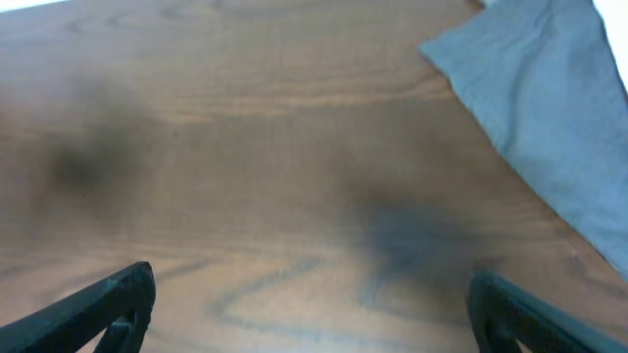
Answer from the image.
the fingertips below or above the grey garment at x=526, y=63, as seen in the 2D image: below
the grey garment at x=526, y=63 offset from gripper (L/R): right by 23.4 centimeters
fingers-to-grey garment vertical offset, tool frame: up by 3.9 centimeters
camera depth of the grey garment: 34.5 centimeters
